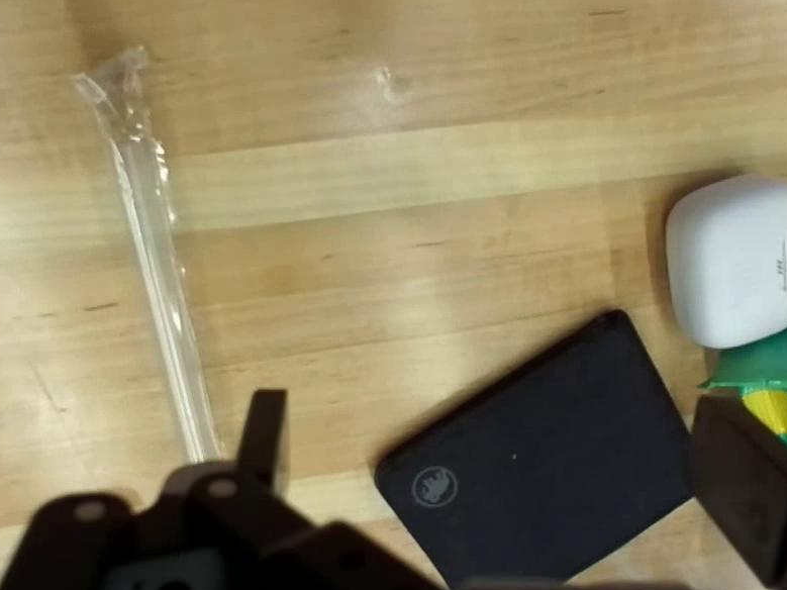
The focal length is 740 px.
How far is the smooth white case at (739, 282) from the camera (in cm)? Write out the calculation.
Real size ≈ 6.1 cm
Edge pixels: (733, 178), (744, 343)
Size in the image = √((744 − 733)² + (343 − 178)²) = 165 px
Distance from the camera = focal length × real size / size in the image = 740 × 6.1 / 165 = 27.4 cm
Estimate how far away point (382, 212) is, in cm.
26.4
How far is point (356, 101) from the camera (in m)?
0.249
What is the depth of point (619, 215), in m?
0.280
